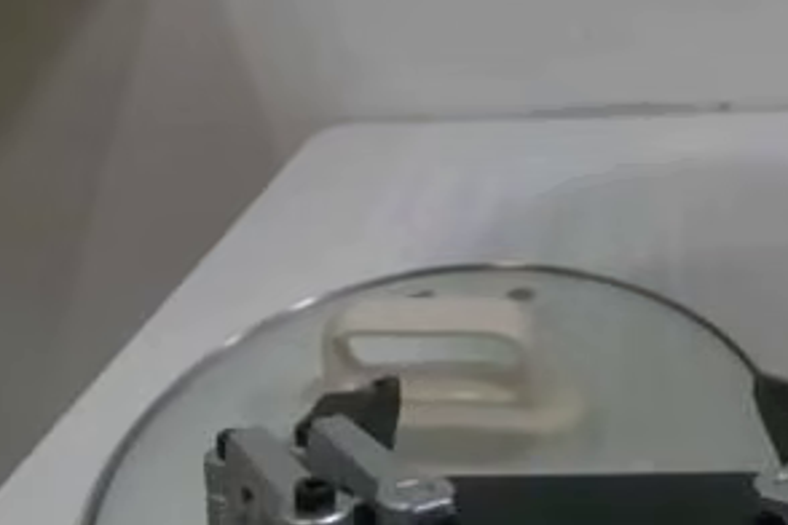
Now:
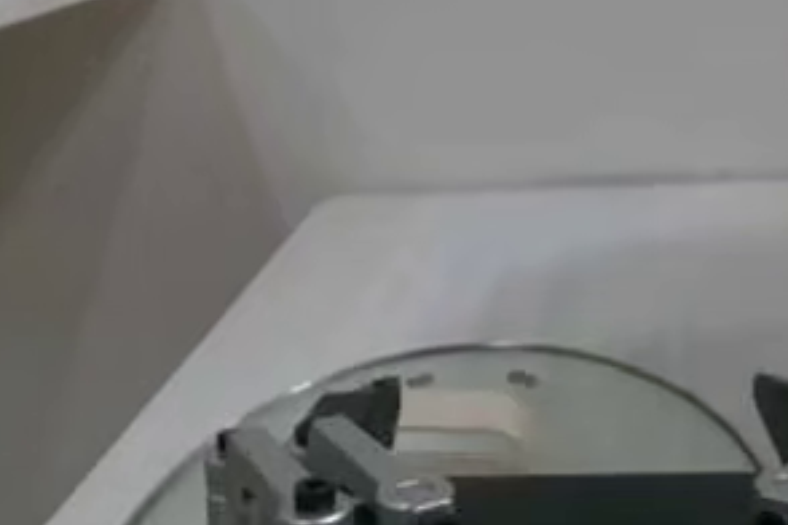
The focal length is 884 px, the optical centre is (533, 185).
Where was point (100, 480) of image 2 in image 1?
[100, 393]
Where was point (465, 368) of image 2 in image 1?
[467, 285]
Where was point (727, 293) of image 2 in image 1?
[729, 218]
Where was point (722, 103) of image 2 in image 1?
[725, 32]
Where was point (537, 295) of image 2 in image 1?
[537, 220]
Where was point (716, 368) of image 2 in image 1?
[719, 291]
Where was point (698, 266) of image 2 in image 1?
[699, 192]
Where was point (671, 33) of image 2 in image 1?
out of view
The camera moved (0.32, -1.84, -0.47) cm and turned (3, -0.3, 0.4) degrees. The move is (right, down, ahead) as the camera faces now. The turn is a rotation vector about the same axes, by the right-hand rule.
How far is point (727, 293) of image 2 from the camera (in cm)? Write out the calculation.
Match in image 1: (729, 218)
Lens distortion: small
Corrected for the turn = (729, 218) rotated by (-3, 0.3, -0.4) degrees = (735, 263)
Parallax in y = 263 - 293 = -30 px
Pixels from centre = 263 - 185 = 78 px
Depth = (focal length × move down - pixels from centre × move ahead) / parallax = (884 × (-1.84) - 78 × (-0.47)) / (-30) = (-1626.56 - (-36.66)) / (-30) = -1589.9 / (-30) = 53.0 cm
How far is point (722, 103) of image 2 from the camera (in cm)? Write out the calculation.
Match in image 1: (725, 32)
Lens distortion: small
Corrected for the turn = (725, 32) rotated by (-3, 0.3, -0.4) degrees = (727, 78)
Parallax in y = 78 - 103 = -25 px
Pixels from centre = 78 - 185 = -107 px
Depth = (focal length × move down - pixels from centre × move ahead) / parallax = (884 × (-1.84) - (-107) × (-0.47)) / (-25) = (-1626.56 - 50.29) / (-25) = -1676.85 / (-25) = 67.1 cm
